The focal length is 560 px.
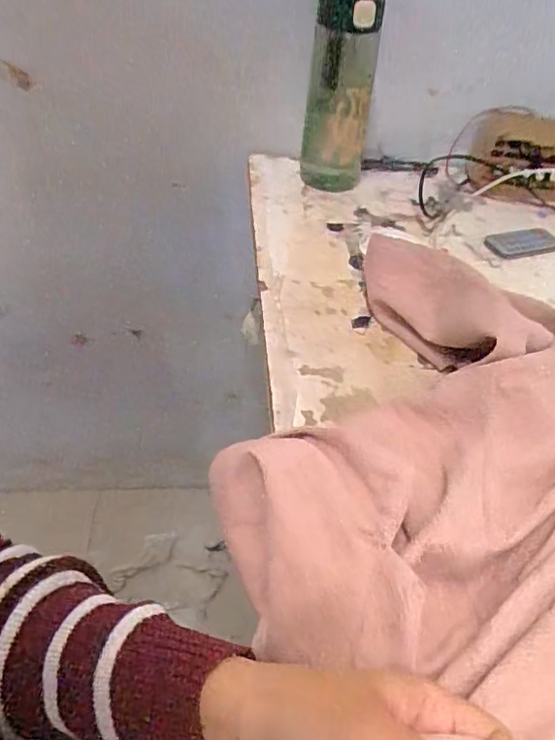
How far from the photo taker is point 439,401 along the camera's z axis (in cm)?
38.6

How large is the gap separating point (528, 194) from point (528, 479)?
508 mm

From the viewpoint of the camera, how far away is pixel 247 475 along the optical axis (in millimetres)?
333

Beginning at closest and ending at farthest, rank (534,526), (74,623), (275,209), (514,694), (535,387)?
(514,694) < (74,623) < (534,526) < (535,387) < (275,209)

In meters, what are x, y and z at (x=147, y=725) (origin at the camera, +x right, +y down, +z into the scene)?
(-0.061, 0.167, 0.258)

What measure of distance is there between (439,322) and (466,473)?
0.598ft

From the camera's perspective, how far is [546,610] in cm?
26.9

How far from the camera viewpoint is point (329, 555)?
30.0 cm

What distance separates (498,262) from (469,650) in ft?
1.453

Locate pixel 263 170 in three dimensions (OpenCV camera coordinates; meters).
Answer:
(-0.017, -0.253, 0.722)

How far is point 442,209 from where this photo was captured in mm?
683

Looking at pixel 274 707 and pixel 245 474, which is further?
pixel 245 474

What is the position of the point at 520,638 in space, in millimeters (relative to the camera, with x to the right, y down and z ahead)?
(118, 130, 265)

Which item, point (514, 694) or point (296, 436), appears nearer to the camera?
point (514, 694)

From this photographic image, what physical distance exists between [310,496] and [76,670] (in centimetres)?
14.4

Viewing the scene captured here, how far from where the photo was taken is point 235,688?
23.1 cm

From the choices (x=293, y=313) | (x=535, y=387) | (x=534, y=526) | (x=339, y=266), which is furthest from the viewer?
(x=339, y=266)

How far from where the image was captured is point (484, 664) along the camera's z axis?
26.5cm

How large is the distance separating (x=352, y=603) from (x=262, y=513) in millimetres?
78

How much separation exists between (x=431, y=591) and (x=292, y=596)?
0.083 meters

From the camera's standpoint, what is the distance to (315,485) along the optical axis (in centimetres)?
31.5

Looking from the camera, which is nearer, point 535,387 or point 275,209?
point 535,387

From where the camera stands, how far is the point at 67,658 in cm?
26.7
